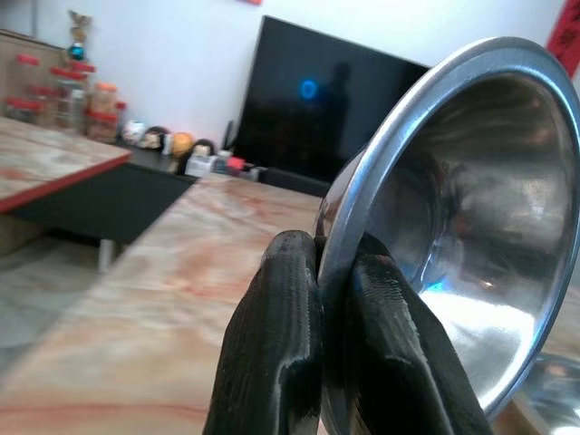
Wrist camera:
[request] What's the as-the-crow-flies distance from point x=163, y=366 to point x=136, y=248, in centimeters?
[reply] Around 20.4 cm
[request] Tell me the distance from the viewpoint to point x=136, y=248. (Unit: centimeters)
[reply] Around 44.7 cm
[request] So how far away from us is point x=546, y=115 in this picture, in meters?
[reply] Around 0.113 m
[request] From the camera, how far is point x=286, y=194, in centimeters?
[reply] Around 89.1 cm
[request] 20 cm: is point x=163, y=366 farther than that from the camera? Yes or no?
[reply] Yes
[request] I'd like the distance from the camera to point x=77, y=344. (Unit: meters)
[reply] Around 0.280 m
